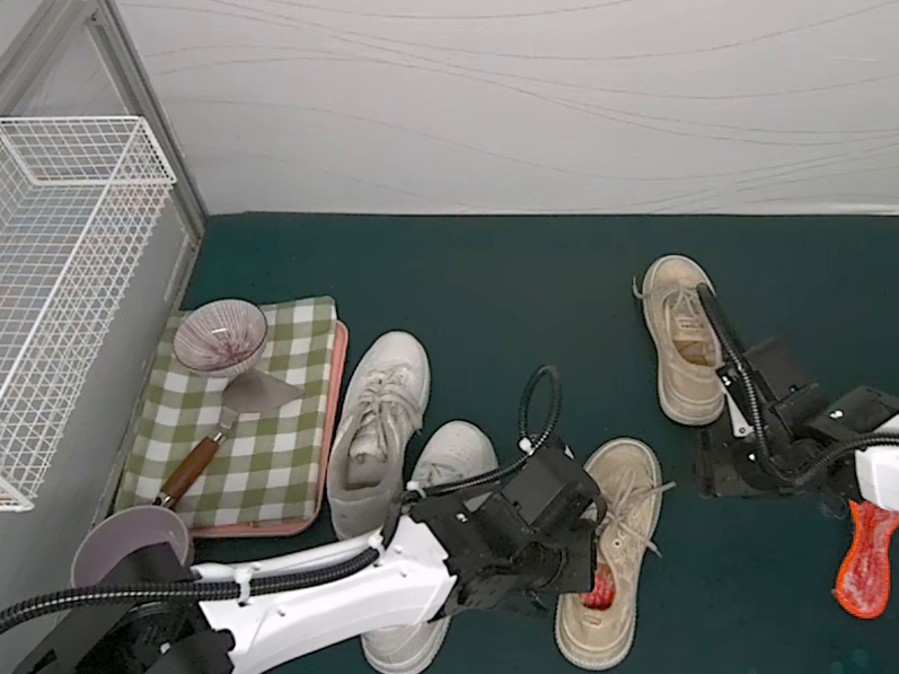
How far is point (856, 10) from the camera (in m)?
1.012
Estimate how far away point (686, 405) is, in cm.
99.1
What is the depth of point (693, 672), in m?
0.834
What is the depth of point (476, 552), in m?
0.610
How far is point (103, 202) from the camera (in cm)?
69.5
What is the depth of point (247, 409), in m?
1.013
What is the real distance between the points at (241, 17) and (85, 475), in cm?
57.7
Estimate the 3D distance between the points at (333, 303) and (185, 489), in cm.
29.8
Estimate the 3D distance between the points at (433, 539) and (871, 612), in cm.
51.6
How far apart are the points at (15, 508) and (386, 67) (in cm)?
66.1
